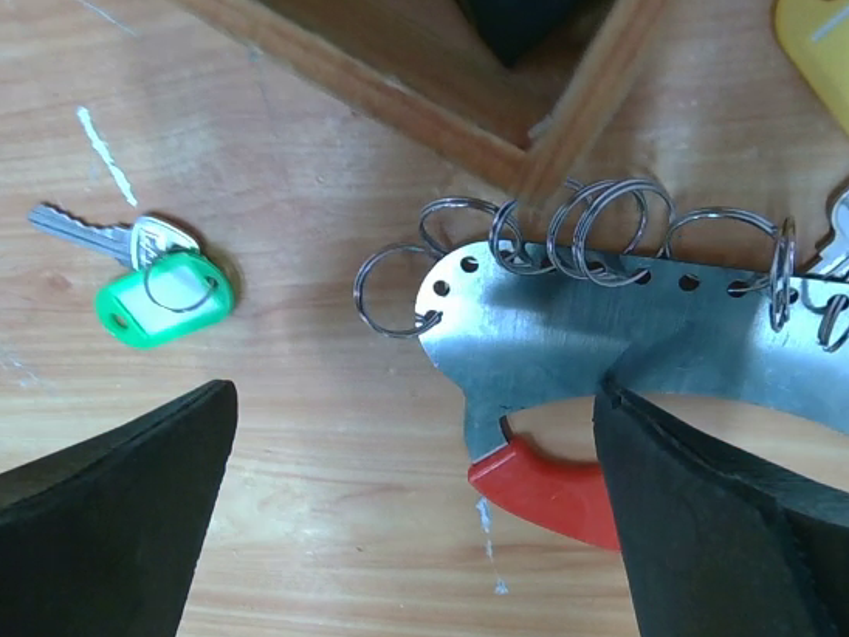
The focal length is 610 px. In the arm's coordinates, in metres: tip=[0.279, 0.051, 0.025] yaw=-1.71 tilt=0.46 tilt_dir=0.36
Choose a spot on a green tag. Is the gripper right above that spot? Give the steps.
Green tag: at (149, 307)
Going straight down, the gripper lands at: (426, 369)
Offset right in the image ≈ -0.078 m
Offset up in the image ≈ 0.012 m
Image right, in the arm's axes = (cos(yaw), sin(yaw)) = (cos(-1.71), sin(-1.71)) = (-0.139, -0.990)
Image up, in the arm's axes = (-sin(yaw), cos(yaw)) = (0.990, -0.139)
Move = offset right × image right + offset up × image up = -0.078 × (-0.139, -0.990) + 0.012 × (0.990, -0.139) = (0.023, 0.076) m
New position = tip + move = (0.279, 0.051) + (0.023, 0.076) = (0.302, 0.127) m
Distance to move = √(0.023² + 0.076²) = 0.079 m
Lined up (within 0.02 m)? 0.079 ≥ 0.02, so no
